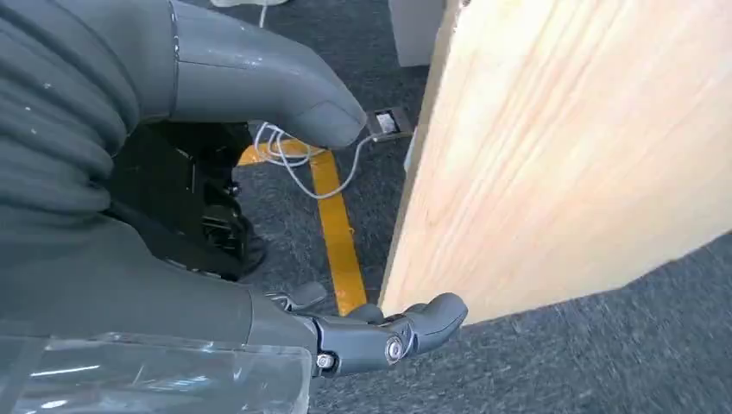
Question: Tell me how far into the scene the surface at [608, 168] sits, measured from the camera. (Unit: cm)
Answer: It's roughly 33.5 cm from the lens.

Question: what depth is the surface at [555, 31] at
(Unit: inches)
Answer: Somewhere near 7.4 in.

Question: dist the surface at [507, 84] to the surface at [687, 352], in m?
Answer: Approximately 0.954 m.

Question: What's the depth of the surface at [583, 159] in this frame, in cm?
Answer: About 31.1 cm.

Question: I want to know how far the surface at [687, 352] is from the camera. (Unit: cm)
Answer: It's roughly 81.8 cm from the lens.

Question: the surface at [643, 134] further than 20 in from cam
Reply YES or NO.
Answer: NO

